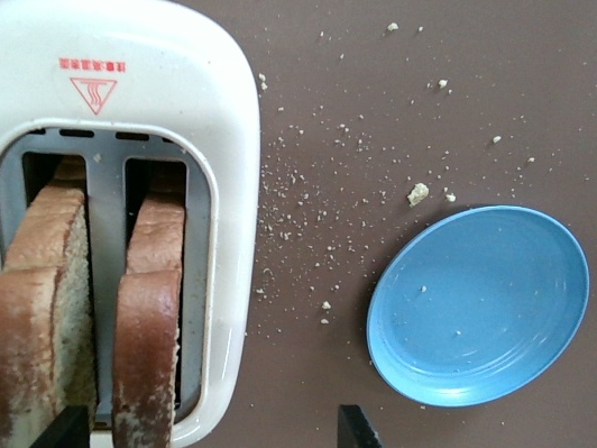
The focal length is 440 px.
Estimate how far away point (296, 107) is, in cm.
32.6
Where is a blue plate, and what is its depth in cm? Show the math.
Pixel: (478, 305)
Opposite edges: (395, 388), (559, 224)
Size in pixels = √((559 − 395)² + (388 − 224)²) = 232 px
Physical size ≈ 19.5 cm
Distance from the camera = focal length × physical size / size in pixels = 440 × 19.5 / 232 = 37.0 cm
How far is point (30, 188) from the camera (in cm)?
18.5
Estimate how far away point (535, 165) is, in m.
0.357
